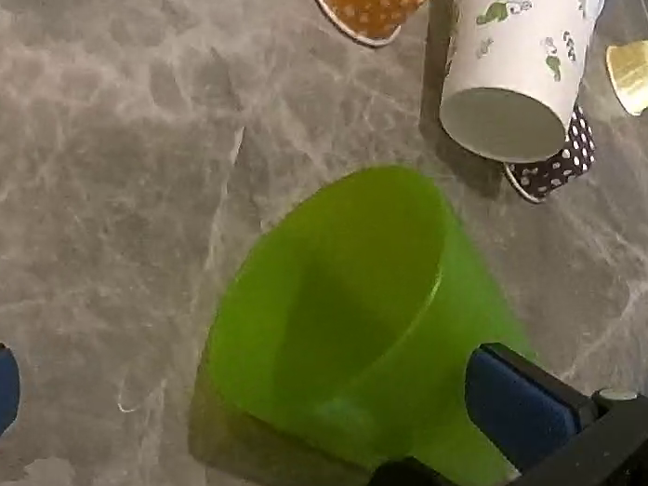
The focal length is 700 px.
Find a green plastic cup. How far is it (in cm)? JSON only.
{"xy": [299, 327], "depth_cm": 16.9}
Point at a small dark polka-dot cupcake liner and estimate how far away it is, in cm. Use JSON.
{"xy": [537, 180], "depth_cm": 29.0}
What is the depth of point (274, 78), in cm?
23.2
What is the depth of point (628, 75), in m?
0.387
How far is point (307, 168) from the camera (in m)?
0.229
